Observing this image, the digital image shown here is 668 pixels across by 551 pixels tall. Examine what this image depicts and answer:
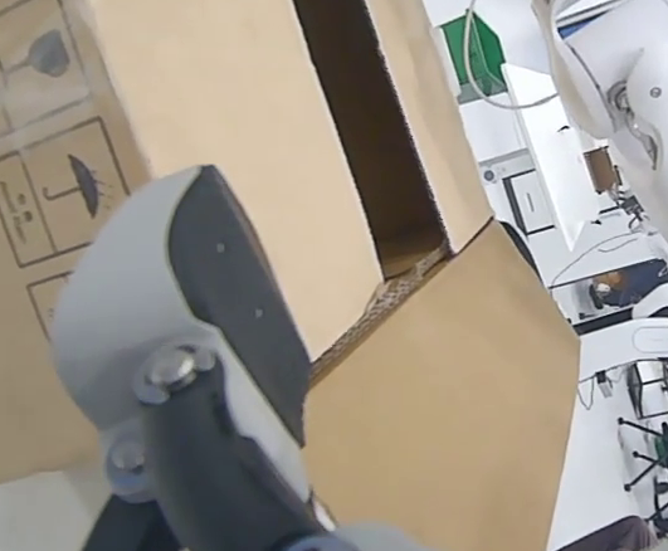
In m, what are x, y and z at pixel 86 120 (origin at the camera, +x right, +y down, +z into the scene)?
(-0.068, -0.044, 0.191)

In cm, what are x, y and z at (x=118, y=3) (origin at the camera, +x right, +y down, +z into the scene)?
(-6.2, -7.9, 18.9)

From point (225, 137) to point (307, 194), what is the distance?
0.153 feet

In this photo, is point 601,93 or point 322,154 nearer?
point 322,154

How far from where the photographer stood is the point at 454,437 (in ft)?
0.873

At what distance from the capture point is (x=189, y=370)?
0.090m

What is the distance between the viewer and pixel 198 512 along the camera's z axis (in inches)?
3.01

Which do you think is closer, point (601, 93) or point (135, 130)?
point (135, 130)

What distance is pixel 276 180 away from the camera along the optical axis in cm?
23.7

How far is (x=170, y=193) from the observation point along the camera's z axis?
0.339 feet

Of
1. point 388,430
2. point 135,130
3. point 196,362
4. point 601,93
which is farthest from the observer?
point 601,93

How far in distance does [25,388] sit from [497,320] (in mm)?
227

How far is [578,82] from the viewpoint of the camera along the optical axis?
35.7cm

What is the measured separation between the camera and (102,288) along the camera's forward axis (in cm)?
9.3

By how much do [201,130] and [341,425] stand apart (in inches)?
4.24

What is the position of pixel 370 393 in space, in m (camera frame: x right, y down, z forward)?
(0.014, 0.044, 0.239)

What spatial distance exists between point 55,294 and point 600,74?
313 millimetres

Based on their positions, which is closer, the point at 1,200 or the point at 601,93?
the point at 1,200

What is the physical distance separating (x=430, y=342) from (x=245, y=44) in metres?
0.150

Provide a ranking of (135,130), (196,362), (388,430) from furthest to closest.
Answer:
(388,430)
(135,130)
(196,362)

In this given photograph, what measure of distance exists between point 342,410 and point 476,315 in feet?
0.445

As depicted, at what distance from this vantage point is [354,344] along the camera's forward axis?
250mm

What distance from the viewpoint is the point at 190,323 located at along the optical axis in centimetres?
9.2
